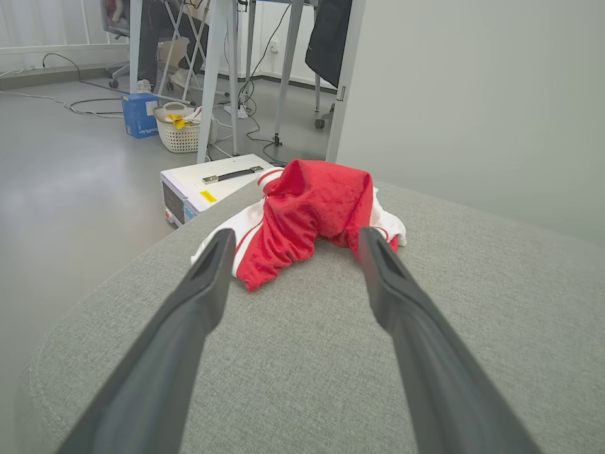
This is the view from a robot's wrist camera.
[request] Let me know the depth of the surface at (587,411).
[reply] 21.3 cm
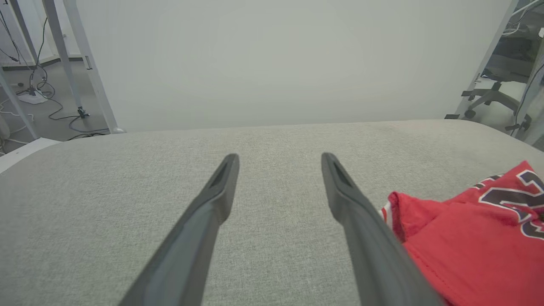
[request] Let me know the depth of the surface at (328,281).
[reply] 17.1 cm
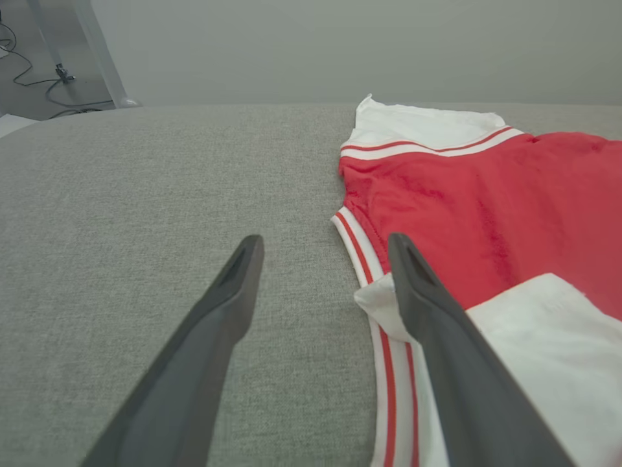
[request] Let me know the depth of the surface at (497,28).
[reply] 43.5 cm
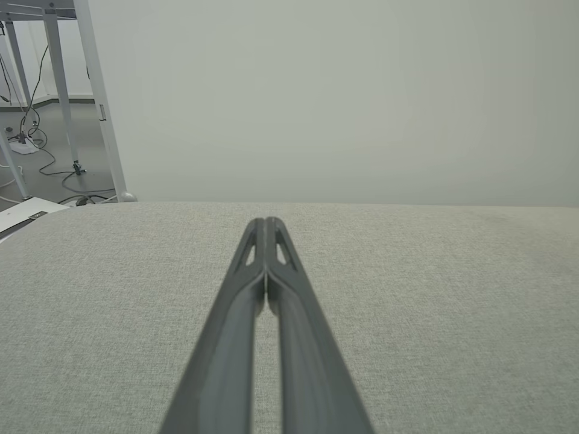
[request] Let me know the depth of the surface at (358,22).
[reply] 48.8 cm
